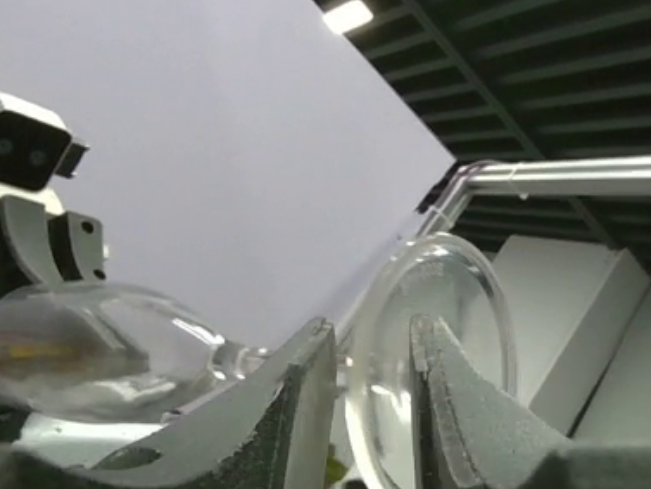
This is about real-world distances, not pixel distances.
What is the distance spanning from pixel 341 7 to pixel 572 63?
1350mm

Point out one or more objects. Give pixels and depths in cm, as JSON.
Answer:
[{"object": "bowl", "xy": [87, 346], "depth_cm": 24.9}]

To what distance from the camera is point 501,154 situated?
374.7 cm

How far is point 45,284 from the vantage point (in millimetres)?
327

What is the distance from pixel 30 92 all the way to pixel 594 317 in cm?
317.3

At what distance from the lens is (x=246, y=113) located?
909 millimetres

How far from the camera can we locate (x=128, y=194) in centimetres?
85.8

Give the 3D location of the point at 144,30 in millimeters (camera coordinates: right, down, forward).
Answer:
(-219, -261, 851)

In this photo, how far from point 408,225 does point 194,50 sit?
389 mm

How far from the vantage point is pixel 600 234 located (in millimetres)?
3546

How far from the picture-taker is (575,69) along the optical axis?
2.850 metres

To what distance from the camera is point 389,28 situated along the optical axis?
142.71 inches

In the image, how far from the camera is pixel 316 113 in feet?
3.121

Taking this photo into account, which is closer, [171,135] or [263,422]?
[263,422]

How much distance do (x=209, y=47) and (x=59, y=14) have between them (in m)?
0.174

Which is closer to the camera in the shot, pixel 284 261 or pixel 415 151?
pixel 284 261

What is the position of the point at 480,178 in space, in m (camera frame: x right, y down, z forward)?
(0.231, -0.097, 0.986)

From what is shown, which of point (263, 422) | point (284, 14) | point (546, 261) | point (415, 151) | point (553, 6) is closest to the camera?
point (263, 422)
